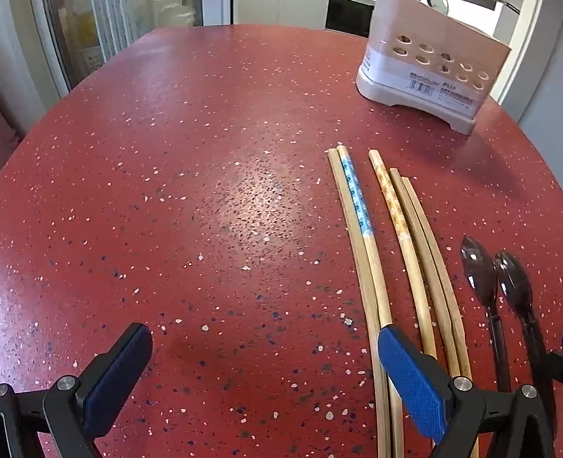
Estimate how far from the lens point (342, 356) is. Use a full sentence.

The distance between the camera and point (342, 356) comes out to 4.6 in.

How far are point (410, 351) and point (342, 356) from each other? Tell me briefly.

Between point (410, 351) and point (342, 356), the distance is 1.6 in.

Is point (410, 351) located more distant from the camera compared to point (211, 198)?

no

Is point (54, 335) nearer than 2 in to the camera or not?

no

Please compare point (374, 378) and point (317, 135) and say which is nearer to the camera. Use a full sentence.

Weighing point (374, 378) against point (317, 135) for camera distance, the nearer is point (374, 378).

